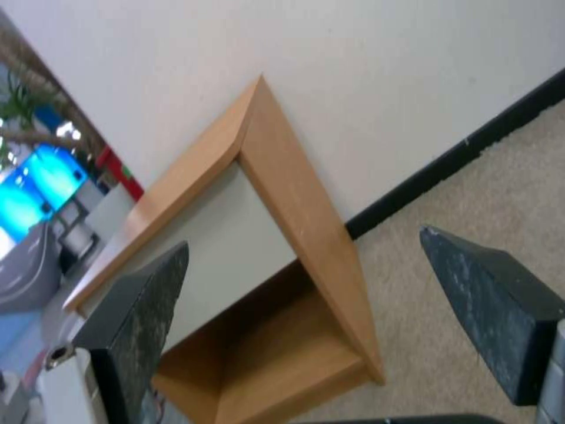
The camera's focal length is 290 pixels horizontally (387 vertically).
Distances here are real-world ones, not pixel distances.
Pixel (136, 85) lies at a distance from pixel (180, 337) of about 47 centimeters.
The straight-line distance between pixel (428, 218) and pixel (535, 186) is 21 centimeters.
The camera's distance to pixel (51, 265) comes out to 524 centimeters.
